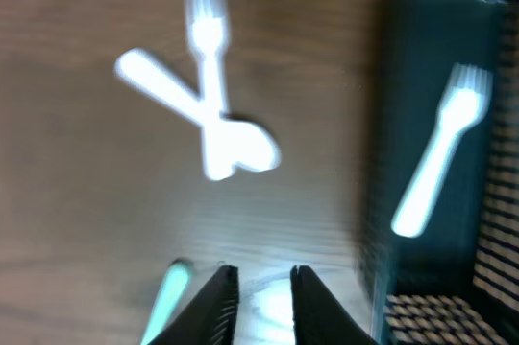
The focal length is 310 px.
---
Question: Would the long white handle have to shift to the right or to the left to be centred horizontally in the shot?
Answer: Left

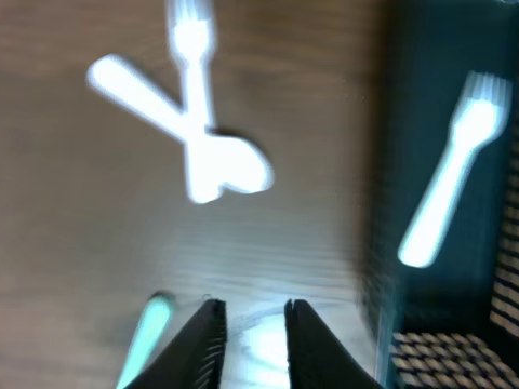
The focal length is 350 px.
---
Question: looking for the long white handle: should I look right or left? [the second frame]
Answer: Right

